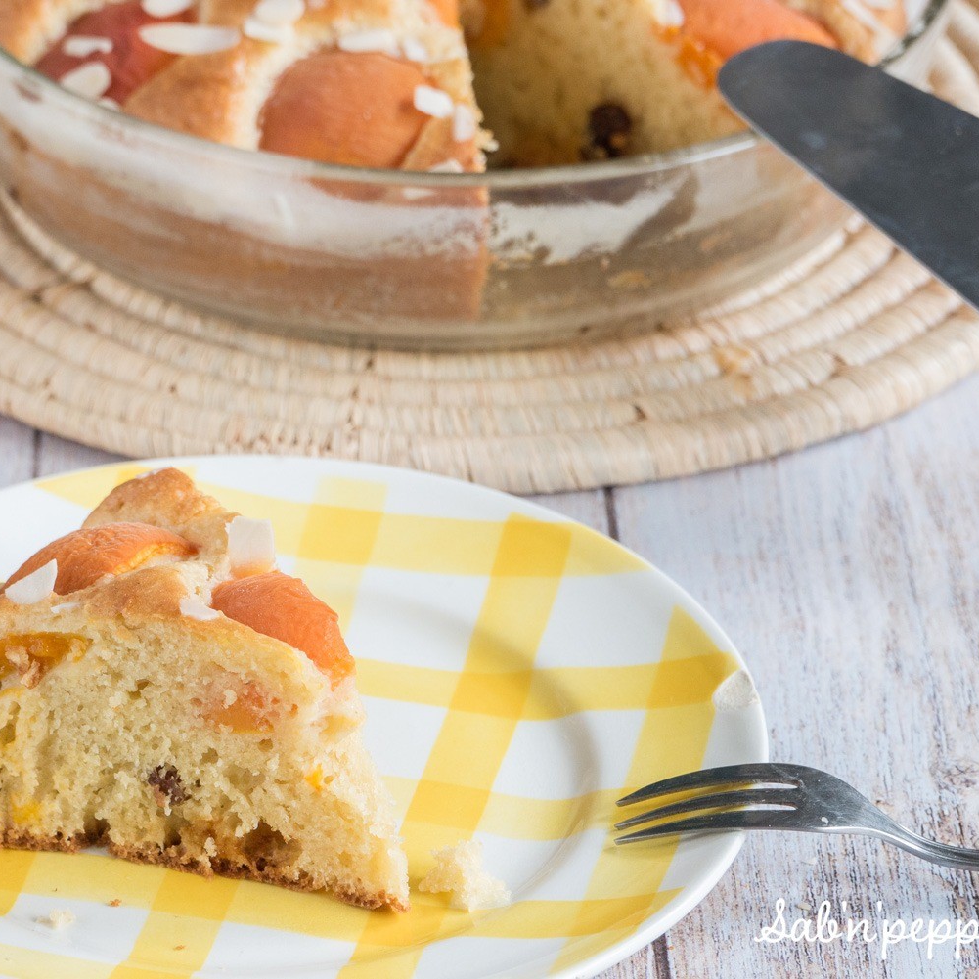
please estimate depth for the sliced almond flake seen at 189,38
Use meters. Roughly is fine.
0.57 m.

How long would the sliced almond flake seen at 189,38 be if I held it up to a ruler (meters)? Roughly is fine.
0.02 m.

